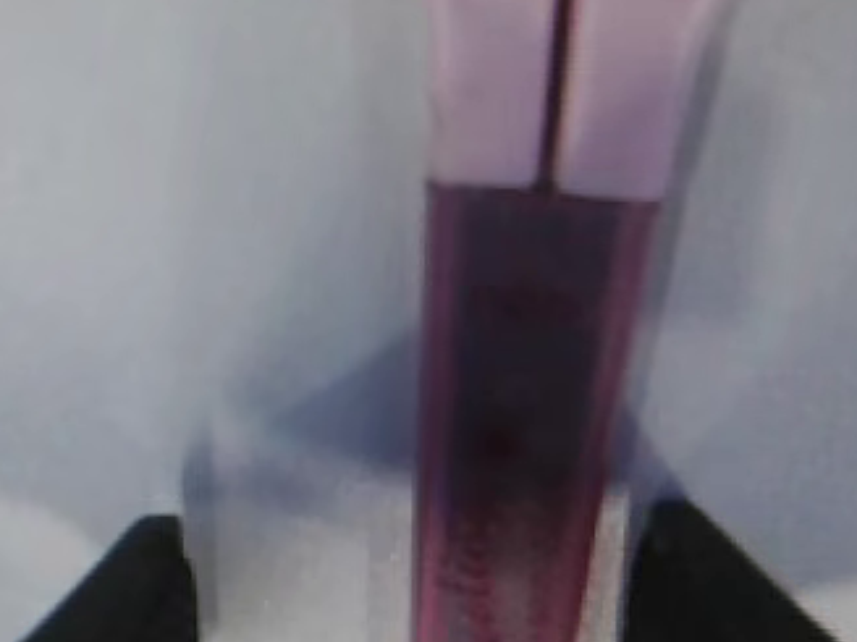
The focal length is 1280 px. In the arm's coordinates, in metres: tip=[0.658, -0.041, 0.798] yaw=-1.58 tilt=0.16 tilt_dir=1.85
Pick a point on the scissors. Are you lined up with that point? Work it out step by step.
Scissors: pixel (538, 355)
Where the gripper would land: (404, 548)
Error right in the picture ≈ 0.012 m
Error up in the picture ≈ 0.024 m
Picture right, in the arm's axes = (cos(yaw), sin(yaw)) = (cos(-1.58), sin(-1.58)) = (-0.009, -1.000)
Picture up, in the arm's axes = (-sin(yaw), cos(yaw)) = (1.000, -0.009)
Move = error right * picture right + error up * picture up = 0.012 * (-0.009, -1.000) + 0.024 * (1.000, -0.009) = (0.024, -0.012) m
New position = tip + move = (0.658, -0.041) + (0.024, -0.012) = (0.682, -0.053) m
Distance to move = sqrt(0.024^2 + (-0.012)^2) = 0.027 m
Lined up (within 0.02 m)? 0.027 >= 0.02, so no
